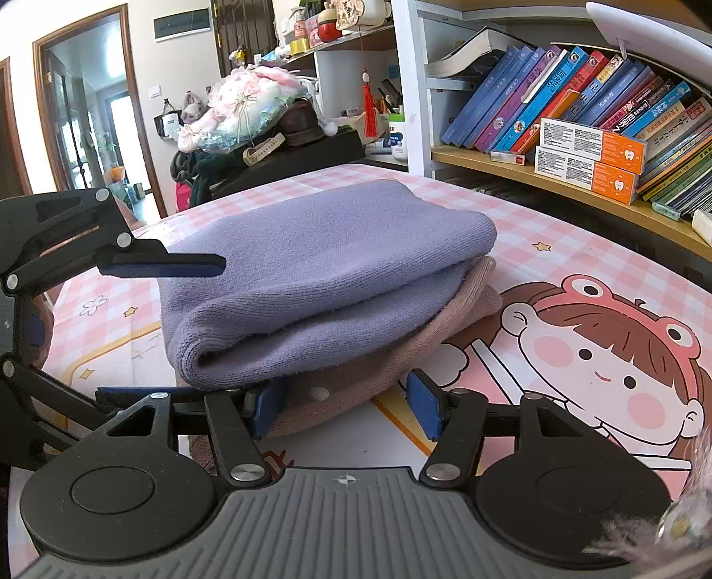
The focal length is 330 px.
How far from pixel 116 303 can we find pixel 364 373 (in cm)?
28.3

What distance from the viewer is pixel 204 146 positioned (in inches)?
24.33

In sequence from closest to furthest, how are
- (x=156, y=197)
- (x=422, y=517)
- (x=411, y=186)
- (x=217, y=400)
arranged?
(x=422, y=517) < (x=217, y=400) < (x=411, y=186) < (x=156, y=197)

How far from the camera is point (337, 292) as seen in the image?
0.136m

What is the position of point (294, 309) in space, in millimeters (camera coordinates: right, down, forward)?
(-19, 5, 125)

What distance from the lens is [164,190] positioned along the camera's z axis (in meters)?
2.313

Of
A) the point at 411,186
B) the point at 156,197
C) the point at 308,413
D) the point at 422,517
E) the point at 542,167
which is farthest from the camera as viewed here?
the point at 156,197

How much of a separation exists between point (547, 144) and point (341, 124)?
1.724 feet

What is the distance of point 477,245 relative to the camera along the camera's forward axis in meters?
0.167

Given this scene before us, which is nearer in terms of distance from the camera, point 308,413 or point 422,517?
point 422,517

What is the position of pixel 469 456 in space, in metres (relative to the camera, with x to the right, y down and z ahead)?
(0.027, 0.034, 0.061)

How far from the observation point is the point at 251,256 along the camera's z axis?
16.2cm

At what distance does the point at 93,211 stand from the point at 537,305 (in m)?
0.275

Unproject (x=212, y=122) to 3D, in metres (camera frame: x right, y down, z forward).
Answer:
(-0.302, -0.396, 0.642)

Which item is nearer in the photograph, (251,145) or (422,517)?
(422,517)

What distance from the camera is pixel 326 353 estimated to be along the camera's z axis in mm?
123

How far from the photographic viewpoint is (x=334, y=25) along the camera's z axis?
1.944 feet

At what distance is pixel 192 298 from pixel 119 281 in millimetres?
262

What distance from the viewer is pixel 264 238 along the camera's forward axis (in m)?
0.171

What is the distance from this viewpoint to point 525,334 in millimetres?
189

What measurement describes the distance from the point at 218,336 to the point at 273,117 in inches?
24.98

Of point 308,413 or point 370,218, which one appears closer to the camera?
point 308,413

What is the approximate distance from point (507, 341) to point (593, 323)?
0.249 ft
